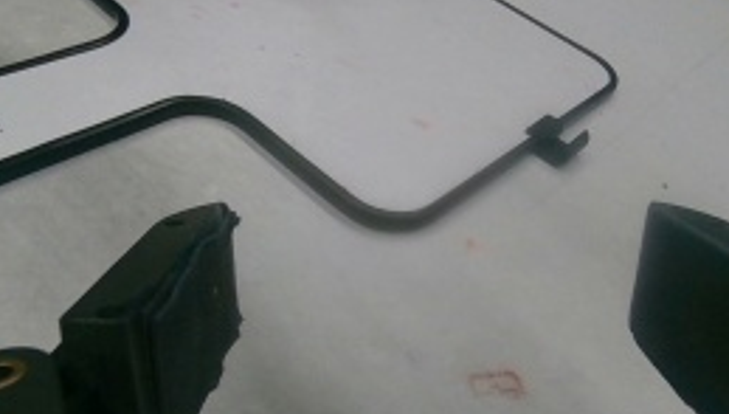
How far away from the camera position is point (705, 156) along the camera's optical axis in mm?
241

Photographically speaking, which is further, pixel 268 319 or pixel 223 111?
pixel 223 111

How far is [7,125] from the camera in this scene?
0.17 meters

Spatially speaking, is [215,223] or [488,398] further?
[488,398]

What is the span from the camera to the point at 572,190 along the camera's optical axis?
0.21 m

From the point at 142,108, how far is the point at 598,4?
24.9cm

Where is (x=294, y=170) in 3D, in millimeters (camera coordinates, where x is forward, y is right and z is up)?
(187, -21, 11)

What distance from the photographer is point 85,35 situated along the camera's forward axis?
0.22 metres

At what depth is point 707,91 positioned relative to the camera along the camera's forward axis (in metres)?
0.28

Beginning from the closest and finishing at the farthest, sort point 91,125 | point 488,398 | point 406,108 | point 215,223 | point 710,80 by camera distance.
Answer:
1. point 215,223
2. point 488,398
3. point 91,125
4. point 406,108
5. point 710,80

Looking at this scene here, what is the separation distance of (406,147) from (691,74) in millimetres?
174

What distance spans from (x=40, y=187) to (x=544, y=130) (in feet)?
0.53

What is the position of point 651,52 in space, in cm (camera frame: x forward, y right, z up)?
(29.7, 14.1, 7.6)

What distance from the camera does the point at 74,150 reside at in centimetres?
17.6

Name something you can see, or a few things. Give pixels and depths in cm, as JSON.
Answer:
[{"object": "whiteboard", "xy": [356, 57], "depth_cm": 23.3}]

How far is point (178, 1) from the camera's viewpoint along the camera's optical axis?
0.24 metres

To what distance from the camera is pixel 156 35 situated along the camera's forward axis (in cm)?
21.8

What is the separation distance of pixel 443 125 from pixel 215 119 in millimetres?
77
